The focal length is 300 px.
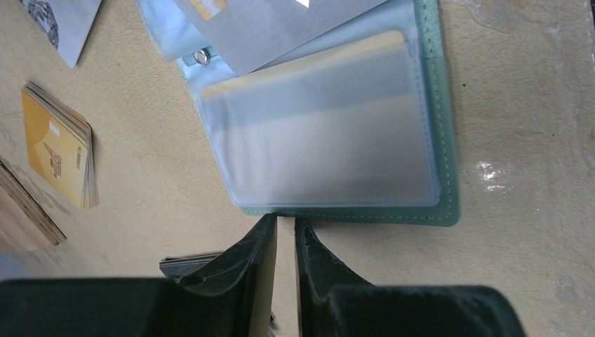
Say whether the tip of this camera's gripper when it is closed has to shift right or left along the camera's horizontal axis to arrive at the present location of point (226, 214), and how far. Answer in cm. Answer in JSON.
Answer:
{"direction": "left", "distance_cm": 3.5}

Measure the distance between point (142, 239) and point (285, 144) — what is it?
18.4 cm

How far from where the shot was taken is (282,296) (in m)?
0.19

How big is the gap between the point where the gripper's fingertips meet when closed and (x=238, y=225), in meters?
0.04

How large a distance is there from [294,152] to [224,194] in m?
0.07

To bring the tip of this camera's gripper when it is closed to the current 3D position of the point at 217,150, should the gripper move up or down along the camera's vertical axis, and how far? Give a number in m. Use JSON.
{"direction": "up", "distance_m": 0.034}

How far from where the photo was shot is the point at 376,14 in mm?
86

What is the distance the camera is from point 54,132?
0.20 meters

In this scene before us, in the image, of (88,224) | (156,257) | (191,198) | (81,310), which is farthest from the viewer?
(88,224)

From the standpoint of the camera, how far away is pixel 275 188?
0.13m

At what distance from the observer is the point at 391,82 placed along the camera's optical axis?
0.296 ft

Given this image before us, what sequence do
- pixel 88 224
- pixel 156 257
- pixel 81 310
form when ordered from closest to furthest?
pixel 81 310 → pixel 156 257 → pixel 88 224

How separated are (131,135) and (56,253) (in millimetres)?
300

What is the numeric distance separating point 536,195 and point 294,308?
0.15 m

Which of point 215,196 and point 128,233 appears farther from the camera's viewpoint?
point 128,233

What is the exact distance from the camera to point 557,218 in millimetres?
98

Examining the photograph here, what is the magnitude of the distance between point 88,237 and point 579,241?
1.170 feet

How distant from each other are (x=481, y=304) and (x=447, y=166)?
3.02 inches

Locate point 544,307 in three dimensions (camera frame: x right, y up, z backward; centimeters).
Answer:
(9.5, -5.3, -11.7)

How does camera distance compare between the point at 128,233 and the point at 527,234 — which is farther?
the point at 128,233

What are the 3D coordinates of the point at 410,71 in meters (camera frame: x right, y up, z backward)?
(0.031, 0.029, -0.087)

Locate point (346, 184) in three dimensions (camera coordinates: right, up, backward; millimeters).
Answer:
(16, -5, -113)

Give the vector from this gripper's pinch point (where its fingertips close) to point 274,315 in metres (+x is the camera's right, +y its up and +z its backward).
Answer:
(-0.011, -0.076, -0.060)

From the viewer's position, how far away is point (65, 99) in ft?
0.61

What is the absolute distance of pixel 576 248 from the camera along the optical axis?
10.0cm

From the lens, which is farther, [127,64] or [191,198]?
[191,198]

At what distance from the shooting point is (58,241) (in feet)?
1.02
